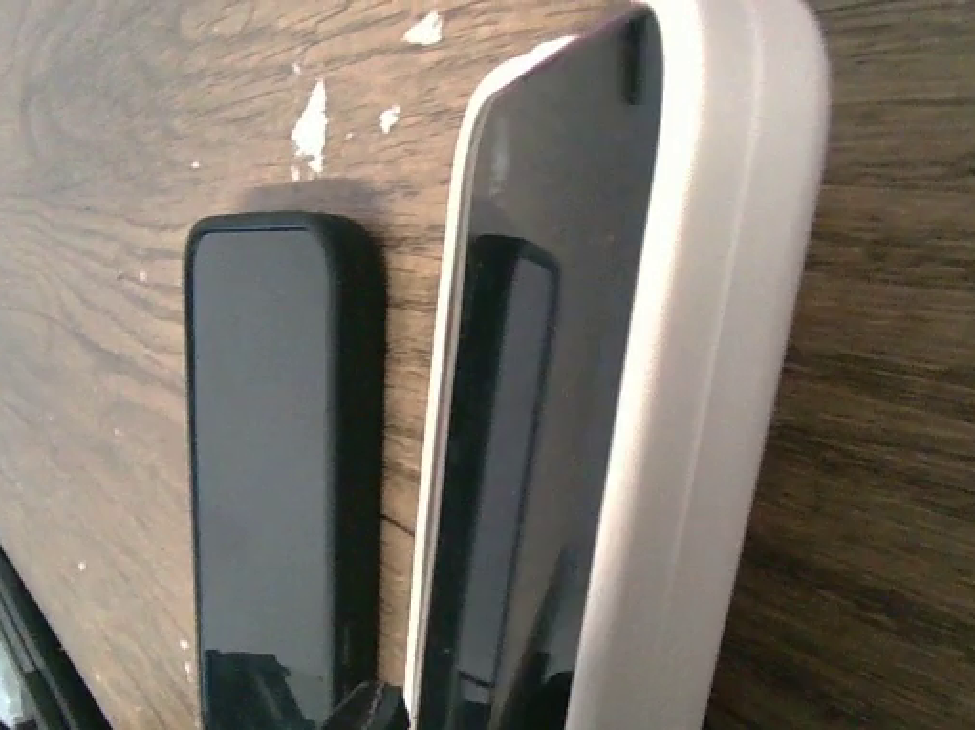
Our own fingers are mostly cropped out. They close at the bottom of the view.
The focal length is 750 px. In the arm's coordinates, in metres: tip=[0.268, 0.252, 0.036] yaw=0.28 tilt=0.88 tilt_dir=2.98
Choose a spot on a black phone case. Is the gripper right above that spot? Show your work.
Black phone case: at (356, 306)
Going straight down, the gripper lands at: (515, 727)
Gap right in the picture ≈ -0.060 m
Gap up in the picture ≈ 0.059 m
Picture right, in the arm's axes = (cos(yaw), sin(yaw)) = (cos(0.28), sin(0.28)) = (0.961, 0.276)
Picture up, in the arm's axes = (-sin(yaw), cos(yaw)) = (-0.276, 0.961)
Move = gap right · picture right + gap up · picture up = -0.060 · (0.961, 0.276) + 0.059 · (-0.276, 0.961) = (-0.074, 0.040) m
Target = tip + move = (0.268, 0.252) + (-0.074, 0.040) = (0.194, 0.292) m
Distance to move = √((-0.074)² + 0.040²) = 0.084 m
Lined up (within 0.02 m)? 0.084 ≥ 0.02, so no
